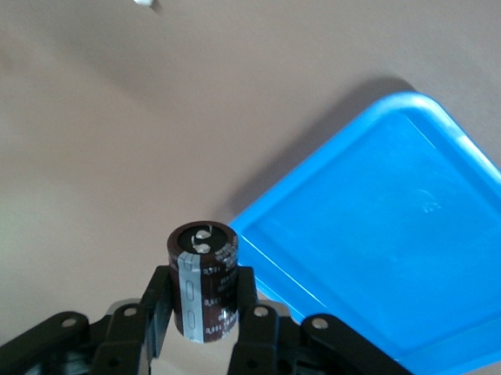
If you measured the capacitor at <201, 246> with a tape, what would you get along its longest side in centimetres? Roughly is fine.
=> It's about 5 cm long.
Measured side to side, is the capacitor at <201, 246> larger than 4 cm?
=> no
What's the depth to the capacitor at <201, 246> in centimetres? Roughly is fine.
=> 14 cm.
